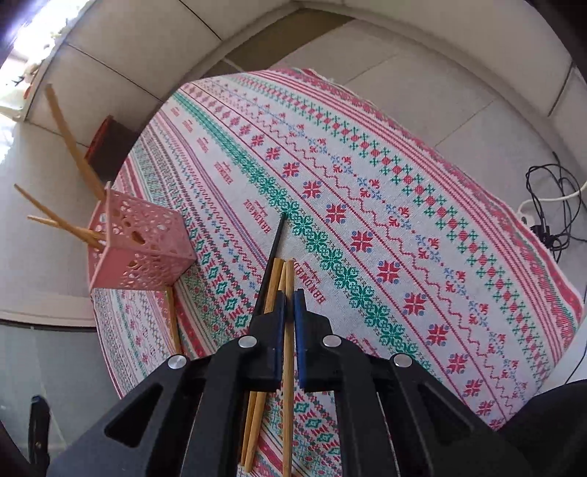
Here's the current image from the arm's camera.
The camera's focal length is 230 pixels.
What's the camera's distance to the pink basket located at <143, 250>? It's about 16.2 centimetres away.
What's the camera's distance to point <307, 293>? It's about 16.4 centimetres away.
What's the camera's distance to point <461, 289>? It's about 11.6 centimetres away.
